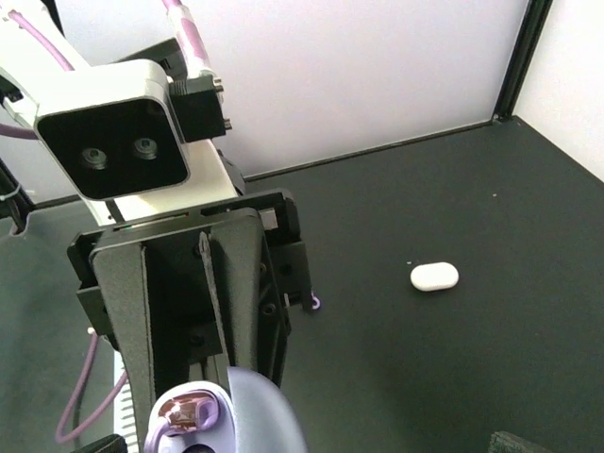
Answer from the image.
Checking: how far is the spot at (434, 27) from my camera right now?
75.3 centimeters from the camera.

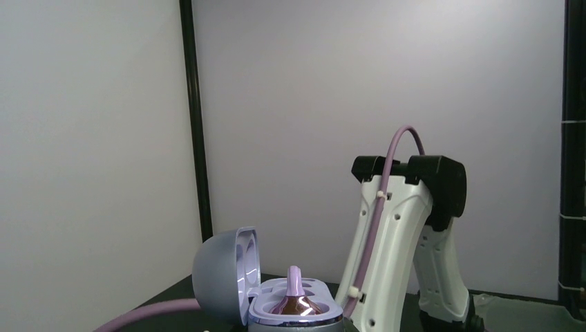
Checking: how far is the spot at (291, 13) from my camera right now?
87.2 centimeters from the camera.

